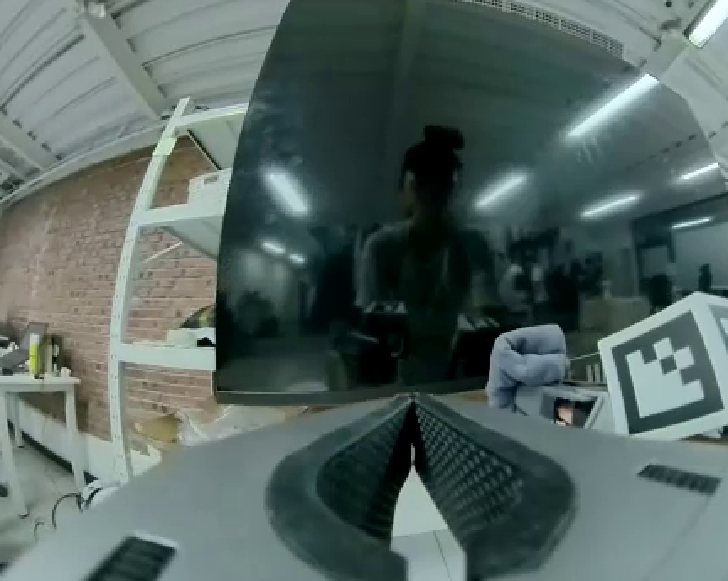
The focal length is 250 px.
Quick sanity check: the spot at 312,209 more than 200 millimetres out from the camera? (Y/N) Y.
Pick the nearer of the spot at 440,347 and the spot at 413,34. The spot at 440,347.
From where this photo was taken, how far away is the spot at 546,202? 255 millimetres.
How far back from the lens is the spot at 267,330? 254 millimetres.
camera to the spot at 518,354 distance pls 194 millimetres.
